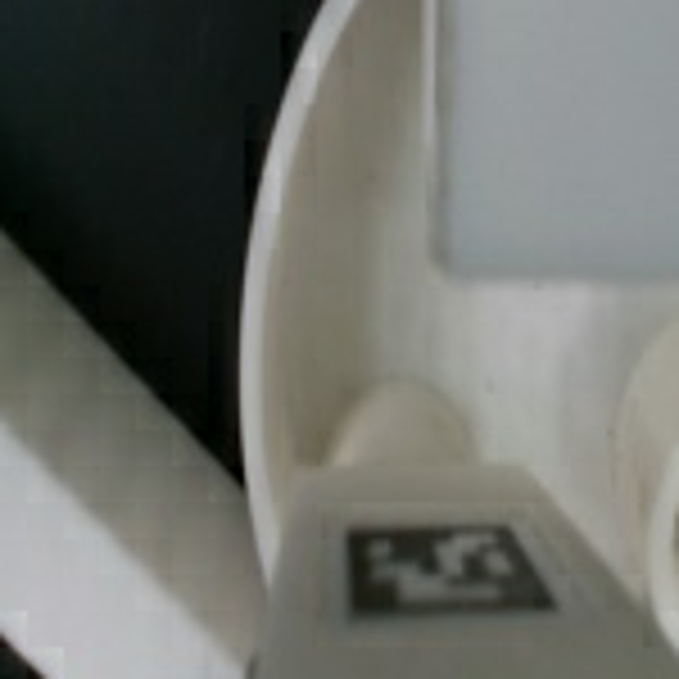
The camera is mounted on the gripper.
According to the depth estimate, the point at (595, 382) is 0.130m from the camera.
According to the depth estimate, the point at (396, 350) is 0.131m from the camera.
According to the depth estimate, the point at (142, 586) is 0.121m from the camera.
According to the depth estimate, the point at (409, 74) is 0.120m from the camera.
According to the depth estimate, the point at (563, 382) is 0.130m from the camera.
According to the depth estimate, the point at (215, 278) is 0.141m from the camera.
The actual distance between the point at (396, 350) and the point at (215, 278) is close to 0.037m.
